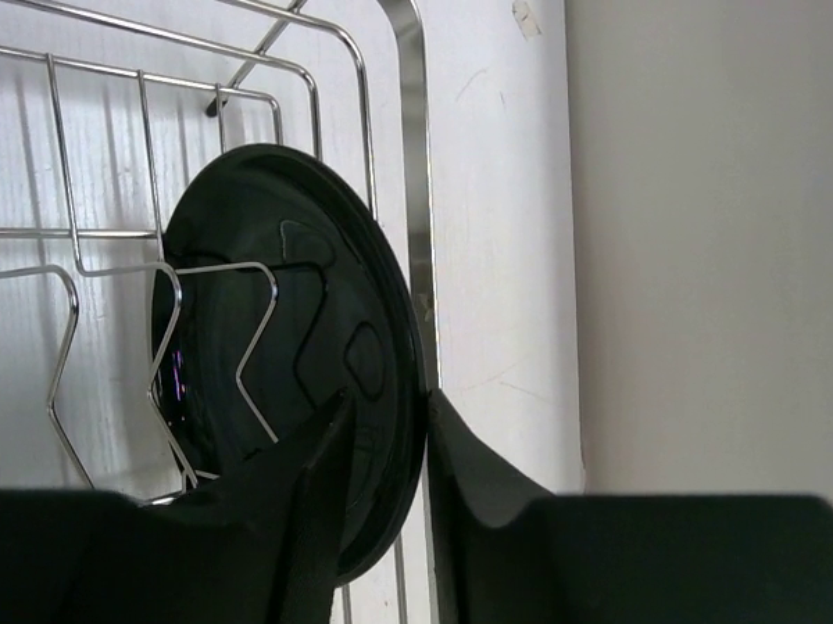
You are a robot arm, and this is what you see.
Q: If the rack @ (71, 225) is the target, which direction of camera turn would correct the aim, right or left? Return JSON.
A: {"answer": "left"}
Q: Would tapping the black plate @ (265, 204) from the right move it closer to the middle of the image? Return JSON.
A: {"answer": "no"}
Q: Which way does the black plate @ (265, 204) travel if it's shoved inward, toward the photo's middle, left or right? Return JSON.
A: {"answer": "right"}
